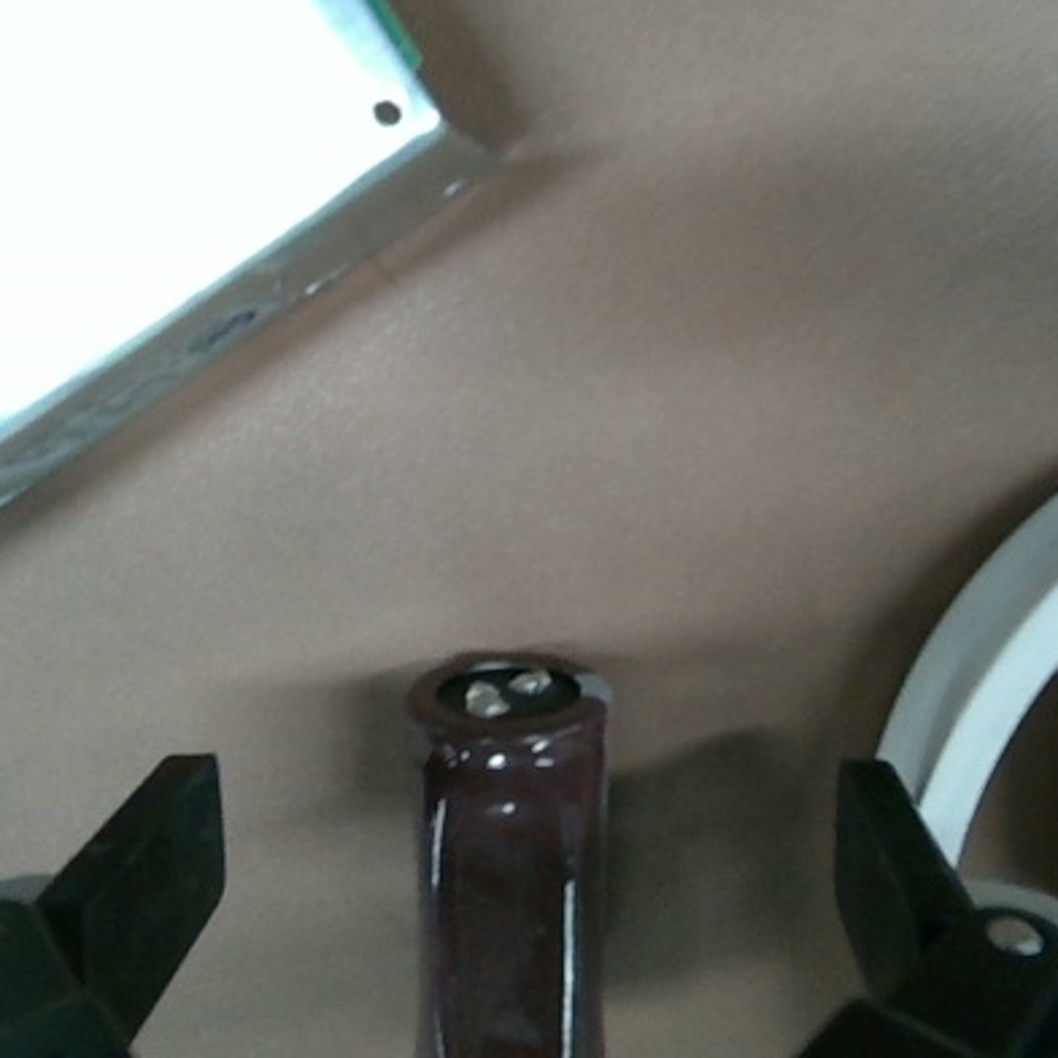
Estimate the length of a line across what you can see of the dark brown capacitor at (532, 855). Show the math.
True size: about 2.6 cm
Endpoints: (419, 855), (603, 855)
Size in the image = 603 - 419 = 184 px
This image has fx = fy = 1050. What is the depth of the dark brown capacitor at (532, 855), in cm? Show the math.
Distance = focal length * true size / size in the image = 1050 * 2.6 / 184 = 14.8 cm
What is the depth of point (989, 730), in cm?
14.4
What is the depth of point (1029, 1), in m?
0.148
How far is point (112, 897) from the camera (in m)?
0.117
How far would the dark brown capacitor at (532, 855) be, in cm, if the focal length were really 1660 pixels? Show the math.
Distance = focal length * true size / size in the image = 1660 * 2.6 / 184 = 23.5 cm
